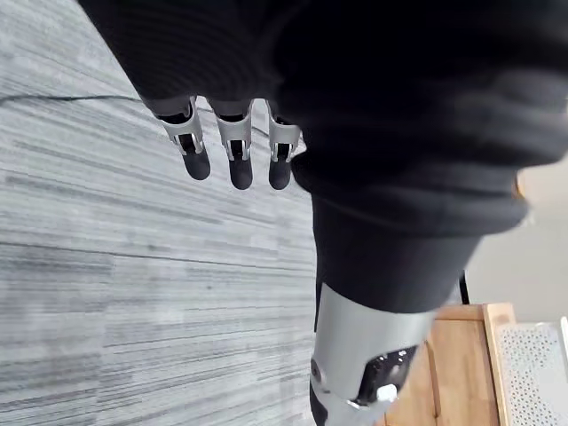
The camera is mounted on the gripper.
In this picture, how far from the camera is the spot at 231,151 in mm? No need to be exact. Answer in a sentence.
That's 173 millimeters.
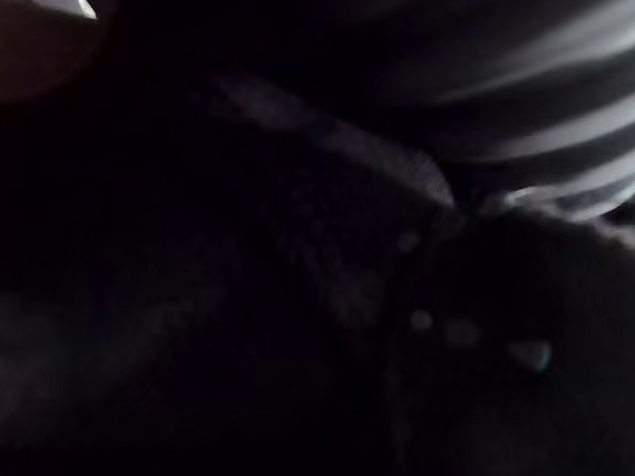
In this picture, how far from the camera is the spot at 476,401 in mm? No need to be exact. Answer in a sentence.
That's 76 millimeters.
